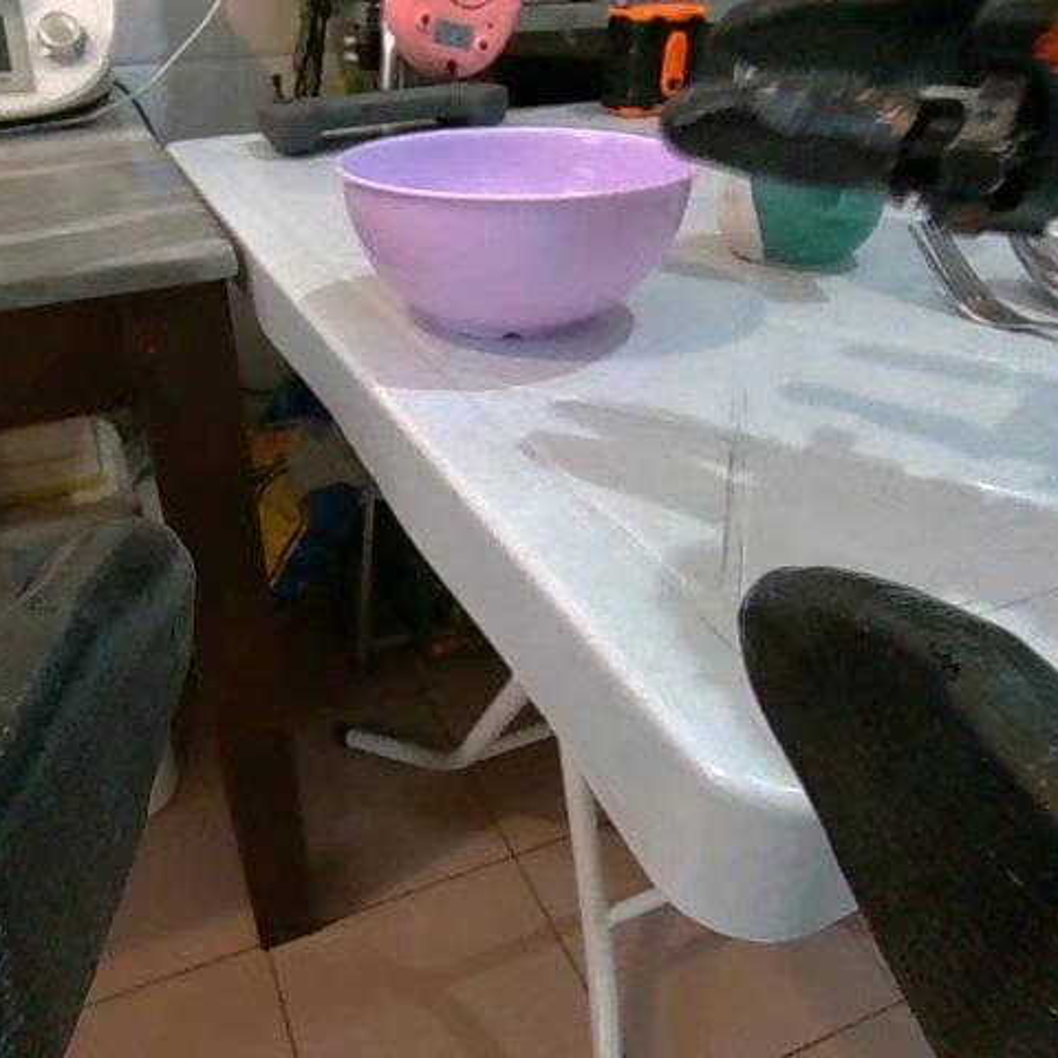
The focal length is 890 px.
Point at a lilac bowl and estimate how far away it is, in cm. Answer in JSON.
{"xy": [505, 230], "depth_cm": 30.3}
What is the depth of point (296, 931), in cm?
91.3
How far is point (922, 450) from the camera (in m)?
0.28
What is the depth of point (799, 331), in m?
0.37
